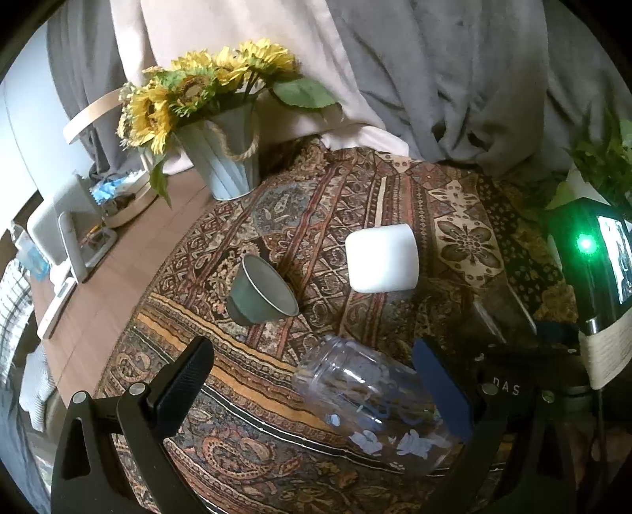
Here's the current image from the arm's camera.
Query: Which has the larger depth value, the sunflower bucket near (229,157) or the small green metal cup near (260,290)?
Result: It's the sunflower bucket.
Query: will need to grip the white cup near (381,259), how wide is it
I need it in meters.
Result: 0.066 m, roughly.
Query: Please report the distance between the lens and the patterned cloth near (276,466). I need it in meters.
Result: Approximately 0.153 m.
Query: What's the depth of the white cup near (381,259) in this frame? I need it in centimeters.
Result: Roughly 21.3 cm from the viewpoint.
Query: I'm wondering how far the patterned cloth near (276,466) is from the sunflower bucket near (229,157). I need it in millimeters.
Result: My estimate is 387 mm.
